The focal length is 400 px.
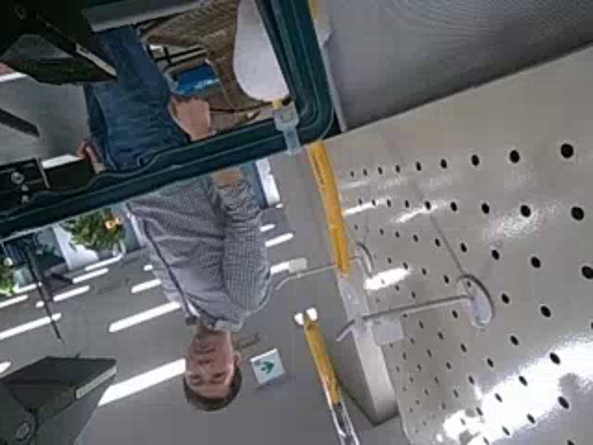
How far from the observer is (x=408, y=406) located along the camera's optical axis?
463 millimetres

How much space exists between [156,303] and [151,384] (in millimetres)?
830

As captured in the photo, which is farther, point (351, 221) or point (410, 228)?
point (351, 221)

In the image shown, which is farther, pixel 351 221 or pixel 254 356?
pixel 254 356

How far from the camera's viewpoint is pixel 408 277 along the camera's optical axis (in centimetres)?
35.3

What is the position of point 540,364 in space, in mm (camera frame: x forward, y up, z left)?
(229, -83, -143)

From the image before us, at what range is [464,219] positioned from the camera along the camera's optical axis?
10.00 inches

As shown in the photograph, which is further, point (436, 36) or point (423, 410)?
point (423, 410)

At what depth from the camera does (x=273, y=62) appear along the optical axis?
195mm

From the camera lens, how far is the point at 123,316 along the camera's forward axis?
383.9cm

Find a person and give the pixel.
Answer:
(208, 241)

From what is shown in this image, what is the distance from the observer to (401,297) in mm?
383

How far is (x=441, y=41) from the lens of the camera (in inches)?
10.47

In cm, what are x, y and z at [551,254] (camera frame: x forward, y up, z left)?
(19.8, -1.6, -12.8)

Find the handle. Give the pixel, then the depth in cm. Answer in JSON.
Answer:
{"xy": [171, 171], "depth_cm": 13.4}

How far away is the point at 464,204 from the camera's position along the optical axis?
250 mm

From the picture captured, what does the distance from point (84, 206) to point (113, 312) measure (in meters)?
4.202

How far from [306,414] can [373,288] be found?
293.3cm

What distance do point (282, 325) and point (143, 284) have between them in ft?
5.069
